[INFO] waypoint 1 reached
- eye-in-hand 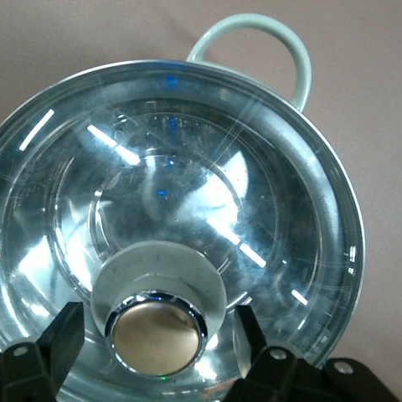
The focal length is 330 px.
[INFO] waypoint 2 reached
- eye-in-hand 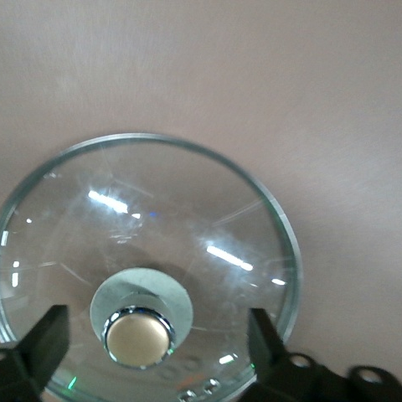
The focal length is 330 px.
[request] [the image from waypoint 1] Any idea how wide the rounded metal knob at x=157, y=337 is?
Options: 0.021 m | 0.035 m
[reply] 0.035 m
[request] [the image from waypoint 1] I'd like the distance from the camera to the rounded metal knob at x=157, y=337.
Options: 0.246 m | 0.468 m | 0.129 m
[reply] 0.129 m
